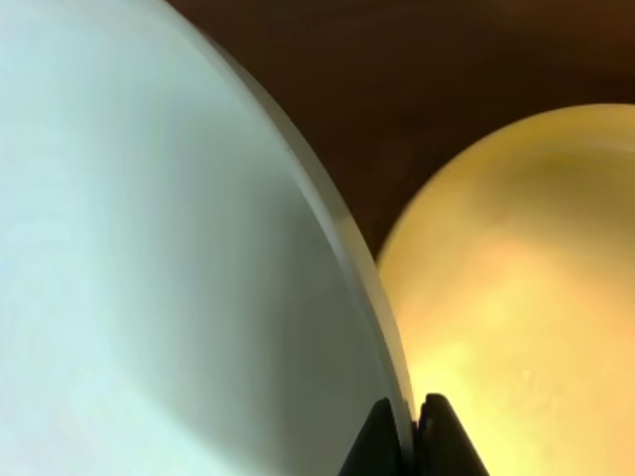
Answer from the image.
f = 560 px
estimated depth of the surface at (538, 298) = 21.7 cm
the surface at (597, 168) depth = 21.2 cm
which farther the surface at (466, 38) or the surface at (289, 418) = the surface at (466, 38)
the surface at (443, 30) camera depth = 24.5 cm
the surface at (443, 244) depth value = 21.7 cm
